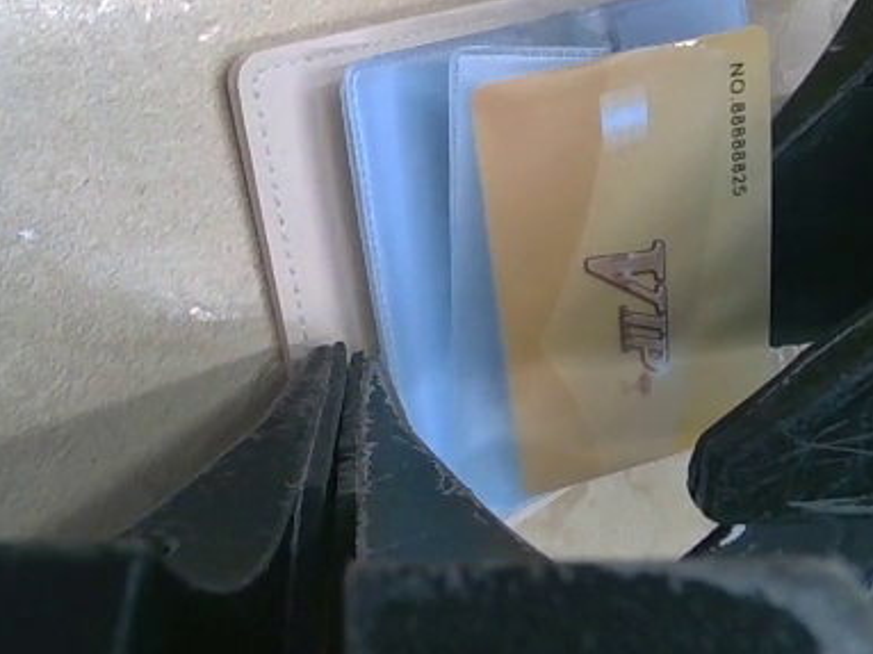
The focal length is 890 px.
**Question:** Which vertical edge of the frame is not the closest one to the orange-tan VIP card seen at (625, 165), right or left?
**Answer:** left

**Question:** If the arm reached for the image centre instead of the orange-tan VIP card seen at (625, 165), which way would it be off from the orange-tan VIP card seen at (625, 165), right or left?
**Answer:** left

